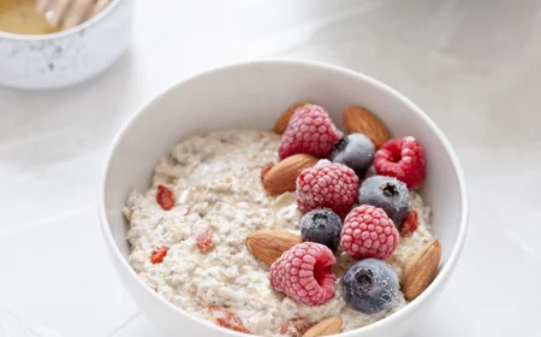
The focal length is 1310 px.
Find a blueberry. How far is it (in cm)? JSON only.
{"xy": [370, 285], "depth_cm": 44.4}
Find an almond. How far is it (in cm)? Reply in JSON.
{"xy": [421, 270], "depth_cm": 45.7}
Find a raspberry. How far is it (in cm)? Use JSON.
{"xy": [305, 273], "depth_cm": 44.0}
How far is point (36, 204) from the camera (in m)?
0.53
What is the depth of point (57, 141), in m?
0.55
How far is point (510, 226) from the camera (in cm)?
53.0
